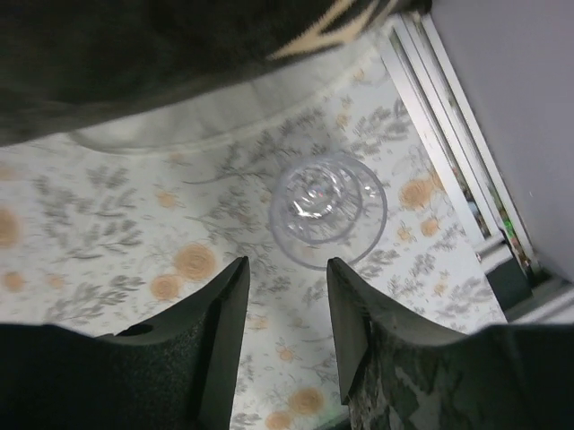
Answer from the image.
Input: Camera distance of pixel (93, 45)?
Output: 12.5 centimeters
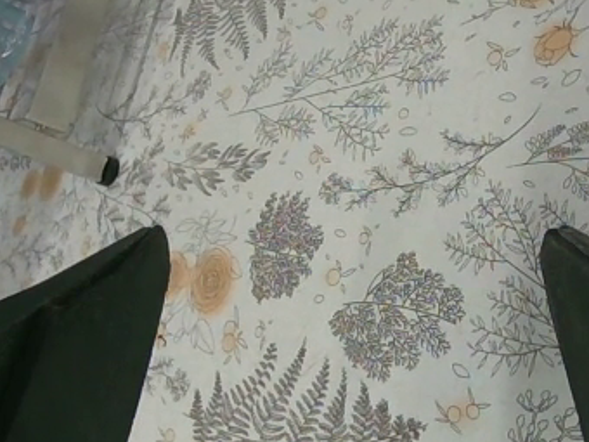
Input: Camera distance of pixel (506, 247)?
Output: 28.5 centimeters
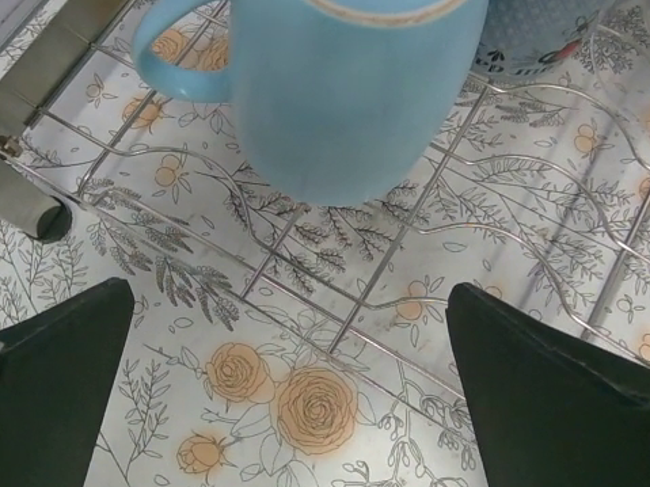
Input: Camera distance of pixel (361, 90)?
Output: 13.8 centimeters
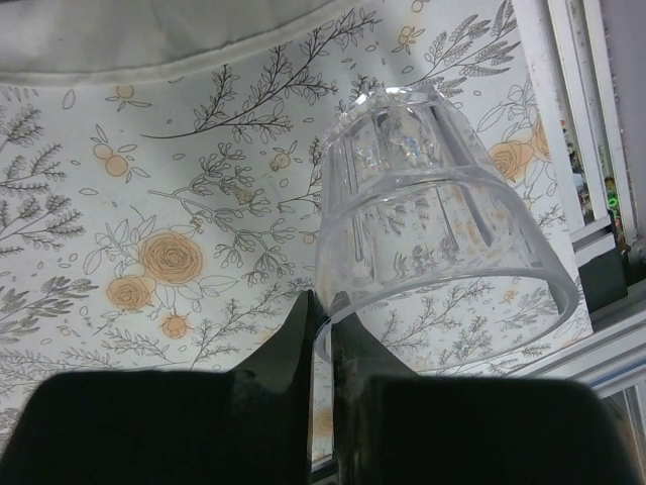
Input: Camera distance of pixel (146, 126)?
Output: 21.5 centimeters
